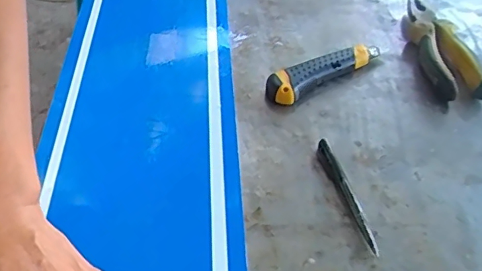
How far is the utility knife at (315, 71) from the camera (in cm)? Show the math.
Opposite edges: (268, 100), (375, 46)
True size across the view ≈ 13.8 cm
Apparent size = √((375 − 268)² + (100 − 46)²) = 120 px
Focal length ≈ 480 px
Depth = focal length × true size ÷ apparent size = 480 × 13.8 ÷ 120 = 55.2 cm
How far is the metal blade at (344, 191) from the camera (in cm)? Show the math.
Opposite edges: (317, 144), (378, 253)
True size across the view ≈ 11.4 cm
Apparent size = √((378 − 317)² + (253 − 144)²) = 125 px
Depth = focal length × true size ÷ apparent size = 480 × 11.4 ÷ 125 = 43.8 cm
